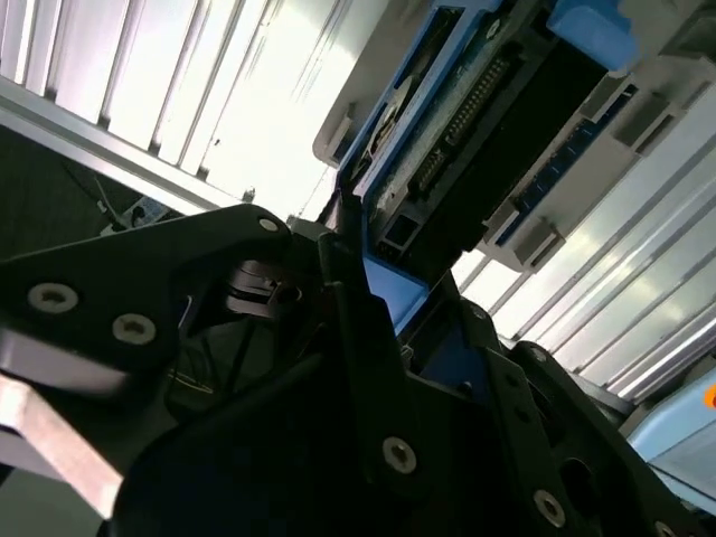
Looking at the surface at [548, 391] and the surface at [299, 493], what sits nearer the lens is the surface at [299, 493].
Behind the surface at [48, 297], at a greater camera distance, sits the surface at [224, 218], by 3.7 centimetres.
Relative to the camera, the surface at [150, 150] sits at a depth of 34.7 centimetres.
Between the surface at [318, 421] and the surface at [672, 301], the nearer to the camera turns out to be the surface at [318, 421].
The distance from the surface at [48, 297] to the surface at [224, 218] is 4.3 centimetres.
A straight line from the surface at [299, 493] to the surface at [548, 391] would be 7.3 centimetres long.
